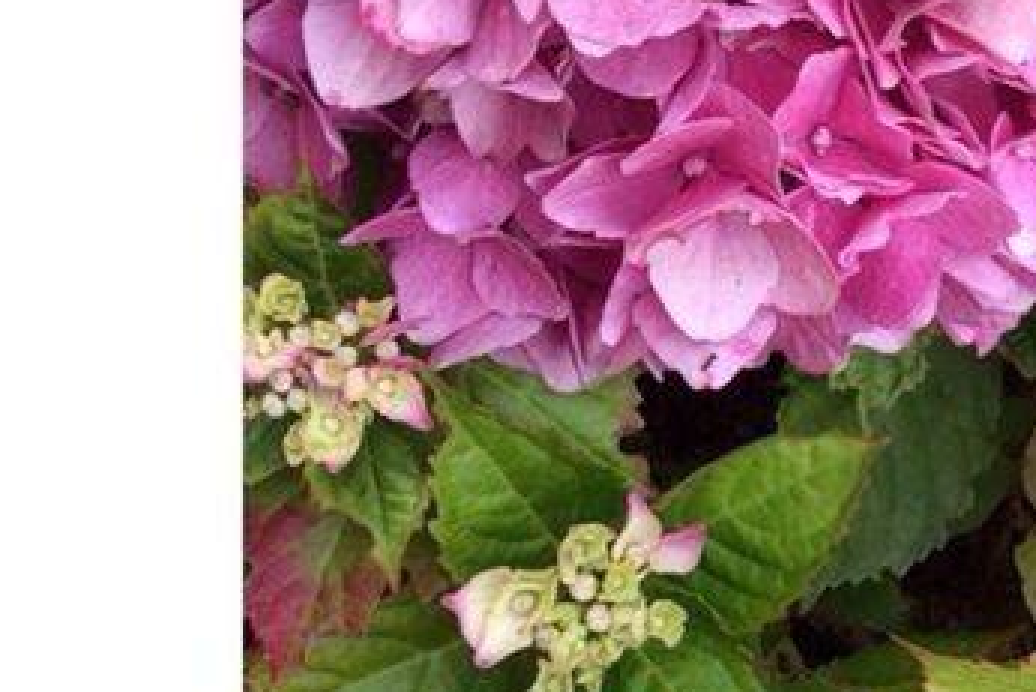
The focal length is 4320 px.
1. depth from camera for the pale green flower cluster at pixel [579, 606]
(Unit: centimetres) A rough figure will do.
81 cm
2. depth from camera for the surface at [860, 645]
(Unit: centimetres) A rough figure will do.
83 cm
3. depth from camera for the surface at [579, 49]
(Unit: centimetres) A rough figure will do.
74 cm
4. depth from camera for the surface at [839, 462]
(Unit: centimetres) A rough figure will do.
81 cm
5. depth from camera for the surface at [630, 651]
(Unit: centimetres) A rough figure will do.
81 cm
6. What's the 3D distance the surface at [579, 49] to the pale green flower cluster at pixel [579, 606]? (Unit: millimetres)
121 mm
